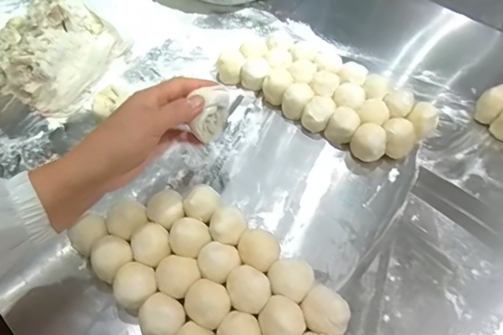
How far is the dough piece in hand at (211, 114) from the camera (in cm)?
40.9
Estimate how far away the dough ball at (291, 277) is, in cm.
40.3
